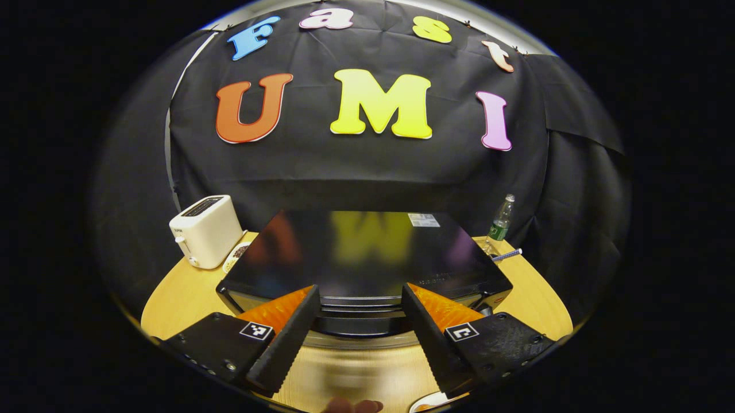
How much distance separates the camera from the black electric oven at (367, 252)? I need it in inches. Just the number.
7.5
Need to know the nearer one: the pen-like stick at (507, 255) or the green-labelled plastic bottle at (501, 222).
pen-like stick
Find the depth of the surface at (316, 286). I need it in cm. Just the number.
13.4
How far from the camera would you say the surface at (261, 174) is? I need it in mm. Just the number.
483
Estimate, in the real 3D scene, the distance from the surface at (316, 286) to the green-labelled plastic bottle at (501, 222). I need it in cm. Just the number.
48.1
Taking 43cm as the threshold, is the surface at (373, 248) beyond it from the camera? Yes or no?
No
